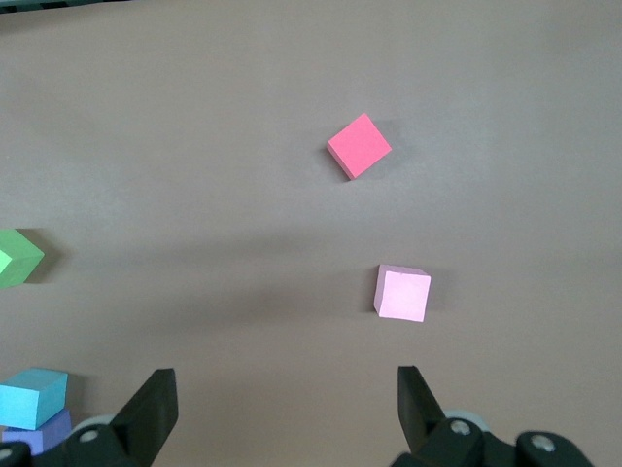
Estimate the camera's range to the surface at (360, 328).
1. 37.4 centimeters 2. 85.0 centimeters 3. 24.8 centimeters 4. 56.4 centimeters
4. 56.4 centimeters
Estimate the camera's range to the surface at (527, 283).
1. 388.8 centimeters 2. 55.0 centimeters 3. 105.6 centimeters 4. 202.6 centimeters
2. 55.0 centimeters
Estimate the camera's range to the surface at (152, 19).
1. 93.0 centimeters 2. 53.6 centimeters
2. 53.6 centimeters
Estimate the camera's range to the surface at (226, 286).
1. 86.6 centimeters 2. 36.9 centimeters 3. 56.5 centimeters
3. 56.5 centimeters
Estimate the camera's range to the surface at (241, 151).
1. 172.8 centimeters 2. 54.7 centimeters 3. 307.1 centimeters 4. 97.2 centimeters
2. 54.7 centimeters
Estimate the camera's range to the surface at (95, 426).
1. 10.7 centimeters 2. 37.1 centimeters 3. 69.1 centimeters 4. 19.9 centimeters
1. 10.7 centimeters
